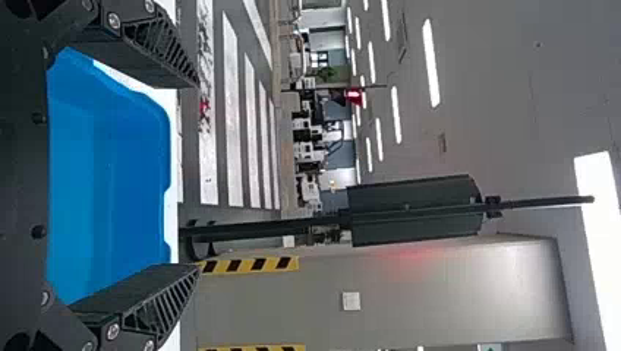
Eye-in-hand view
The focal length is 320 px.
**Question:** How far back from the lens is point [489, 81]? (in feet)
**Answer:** 10.3 feet

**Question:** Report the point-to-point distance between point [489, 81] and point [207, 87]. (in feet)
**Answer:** 9.0 feet

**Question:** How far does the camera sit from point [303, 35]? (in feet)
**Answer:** 26.7 feet

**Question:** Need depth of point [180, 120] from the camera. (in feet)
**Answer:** 7.9 feet

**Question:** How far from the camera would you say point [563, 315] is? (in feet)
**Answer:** 7.3 feet

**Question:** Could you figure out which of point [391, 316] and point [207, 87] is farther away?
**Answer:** Point [207, 87]

